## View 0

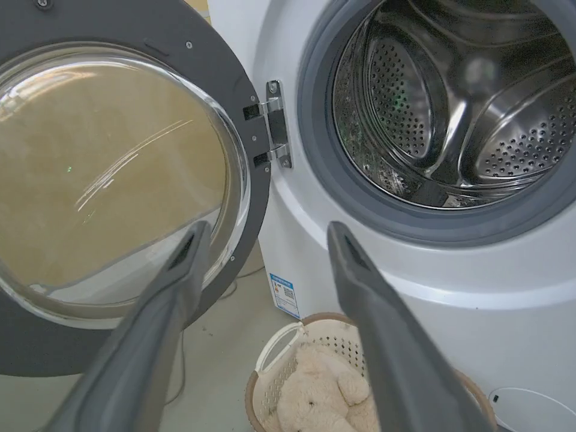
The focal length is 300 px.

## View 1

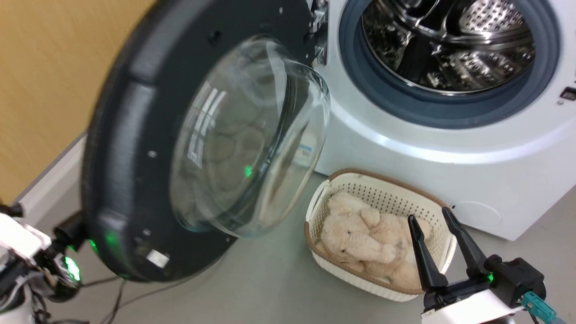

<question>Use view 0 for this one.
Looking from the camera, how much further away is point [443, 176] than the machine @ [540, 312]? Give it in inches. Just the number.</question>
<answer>15.6</answer>
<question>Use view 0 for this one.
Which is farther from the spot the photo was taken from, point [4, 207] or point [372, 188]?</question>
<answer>point [372, 188]</answer>
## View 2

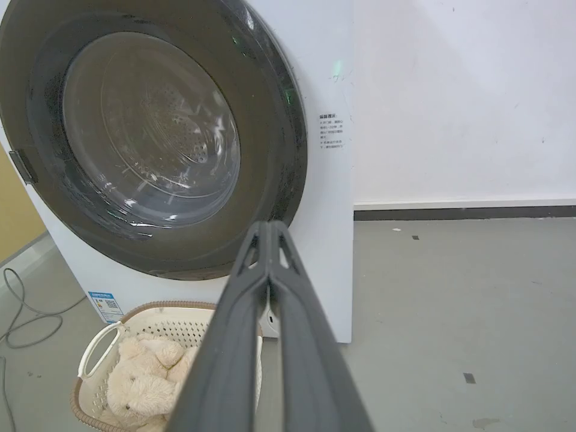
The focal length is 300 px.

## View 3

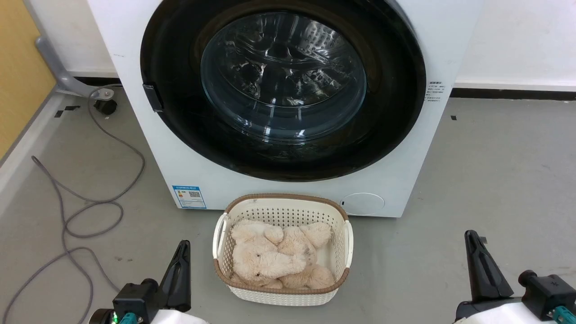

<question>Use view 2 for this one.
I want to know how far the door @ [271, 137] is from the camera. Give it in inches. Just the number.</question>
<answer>14.9</answer>
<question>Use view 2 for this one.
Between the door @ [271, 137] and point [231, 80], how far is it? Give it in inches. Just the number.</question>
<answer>3.3</answer>
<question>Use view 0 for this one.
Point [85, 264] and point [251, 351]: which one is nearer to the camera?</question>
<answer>point [85, 264]</answer>
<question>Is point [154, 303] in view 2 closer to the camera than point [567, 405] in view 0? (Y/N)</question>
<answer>N</answer>
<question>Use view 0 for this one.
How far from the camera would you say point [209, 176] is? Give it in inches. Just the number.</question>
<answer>16.6</answer>
